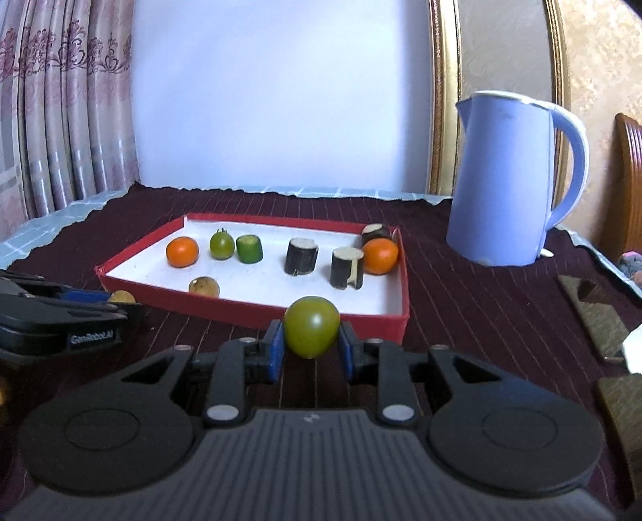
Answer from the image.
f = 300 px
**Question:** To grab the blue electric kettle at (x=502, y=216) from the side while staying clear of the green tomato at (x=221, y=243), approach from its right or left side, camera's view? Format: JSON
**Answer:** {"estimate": "right"}

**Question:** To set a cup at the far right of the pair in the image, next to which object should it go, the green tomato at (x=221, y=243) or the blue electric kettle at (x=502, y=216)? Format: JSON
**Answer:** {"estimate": "the blue electric kettle"}

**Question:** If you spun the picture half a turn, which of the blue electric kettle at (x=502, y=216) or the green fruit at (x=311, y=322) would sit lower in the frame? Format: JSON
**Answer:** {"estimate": "the blue electric kettle"}

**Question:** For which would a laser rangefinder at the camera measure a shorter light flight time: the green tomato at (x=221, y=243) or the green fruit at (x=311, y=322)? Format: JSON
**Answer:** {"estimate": "the green fruit"}

